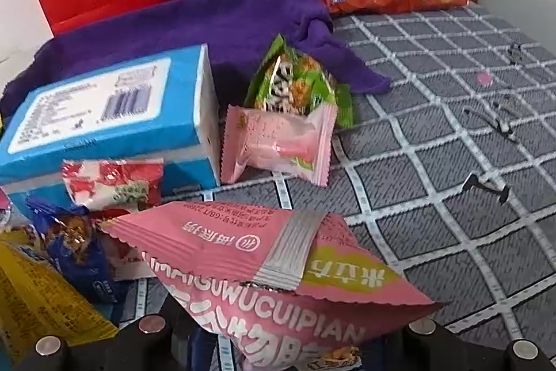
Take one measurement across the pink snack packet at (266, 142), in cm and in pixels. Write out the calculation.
Real size ≈ 6.7 cm
Edges: (224, 141), (330, 144)
Size in the image = √((330 − 224)² + (144 − 141)²) = 106 px
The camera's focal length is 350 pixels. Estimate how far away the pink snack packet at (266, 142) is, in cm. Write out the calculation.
Distance = focal length × real size / size in the image = 350 × 6.7 / 106 = 22.1 cm
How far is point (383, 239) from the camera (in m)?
0.176
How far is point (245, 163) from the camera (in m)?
0.214
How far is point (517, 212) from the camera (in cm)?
17.3
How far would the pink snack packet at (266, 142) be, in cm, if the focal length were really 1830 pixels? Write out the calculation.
Distance = focal length × real size / size in the image = 1830 × 6.7 / 106 = 115.7 cm
